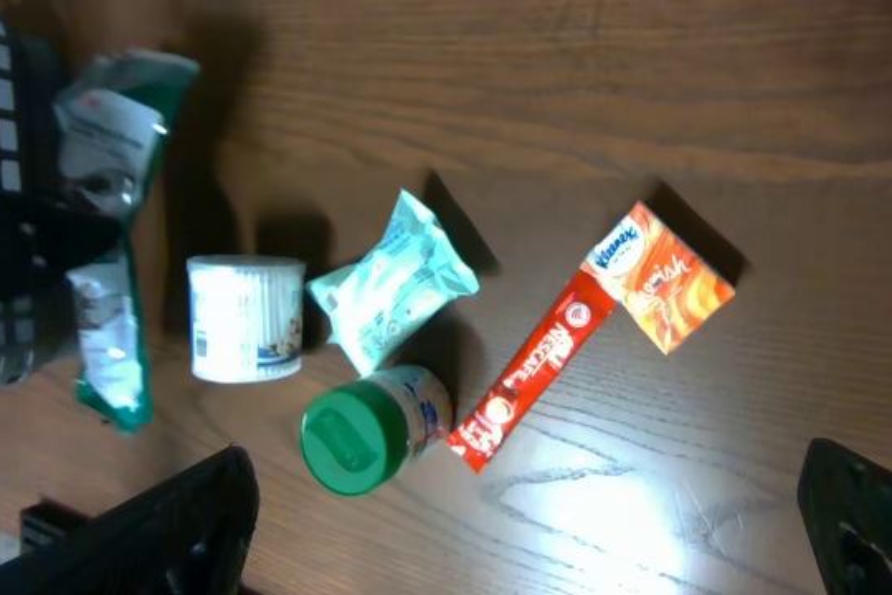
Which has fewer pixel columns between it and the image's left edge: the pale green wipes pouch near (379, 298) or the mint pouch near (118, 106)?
the mint pouch
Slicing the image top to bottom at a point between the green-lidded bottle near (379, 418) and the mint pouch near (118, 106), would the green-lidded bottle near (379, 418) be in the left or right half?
right
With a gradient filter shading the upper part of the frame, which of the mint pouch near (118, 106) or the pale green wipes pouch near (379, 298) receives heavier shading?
the mint pouch
